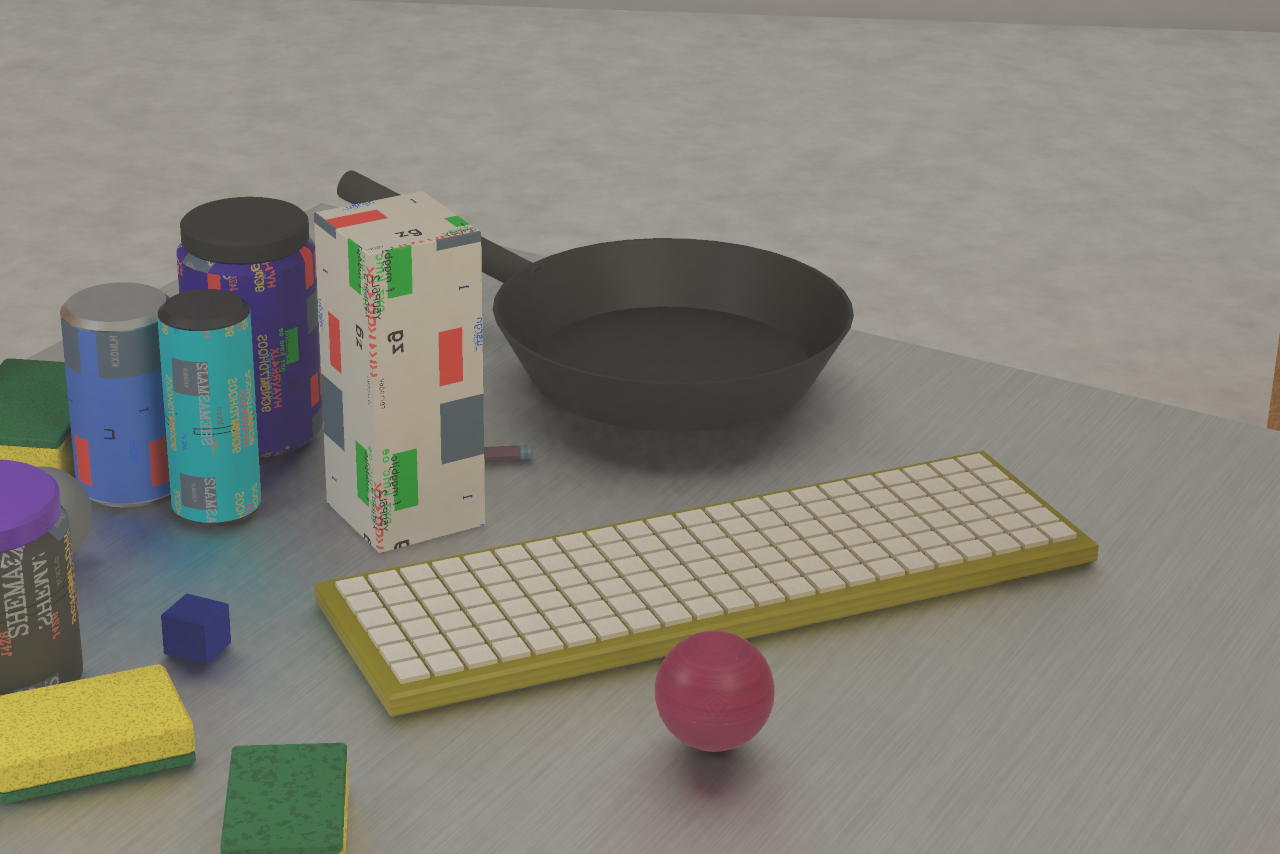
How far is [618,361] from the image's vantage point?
5.724ft

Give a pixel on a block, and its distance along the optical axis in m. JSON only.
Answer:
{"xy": [196, 629], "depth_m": 1.390}

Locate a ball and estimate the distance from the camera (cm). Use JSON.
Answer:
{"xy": [714, 691], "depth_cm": 129.6}

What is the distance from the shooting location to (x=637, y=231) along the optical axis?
3.640m

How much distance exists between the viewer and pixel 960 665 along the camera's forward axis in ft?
4.628

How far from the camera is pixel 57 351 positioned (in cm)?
175.6

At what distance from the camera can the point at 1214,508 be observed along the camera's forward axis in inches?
62.10

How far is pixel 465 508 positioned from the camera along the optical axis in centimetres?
153.2

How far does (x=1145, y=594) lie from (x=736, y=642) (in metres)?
0.294

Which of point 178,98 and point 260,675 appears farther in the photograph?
point 178,98

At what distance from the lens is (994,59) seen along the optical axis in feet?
14.253

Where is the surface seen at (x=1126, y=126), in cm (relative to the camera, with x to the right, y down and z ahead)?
(76.1, -47.0, 405.8)

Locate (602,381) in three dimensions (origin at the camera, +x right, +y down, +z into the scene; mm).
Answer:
(-24, -29, 1631)

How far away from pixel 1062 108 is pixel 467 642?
290.9 cm

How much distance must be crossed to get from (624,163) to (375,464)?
2433 millimetres

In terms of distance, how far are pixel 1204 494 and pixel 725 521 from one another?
0.306 meters

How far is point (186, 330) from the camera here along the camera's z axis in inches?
58.20

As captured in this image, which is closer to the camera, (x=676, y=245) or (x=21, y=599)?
(x=21, y=599)

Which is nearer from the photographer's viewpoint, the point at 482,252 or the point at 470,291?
the point at 470,291
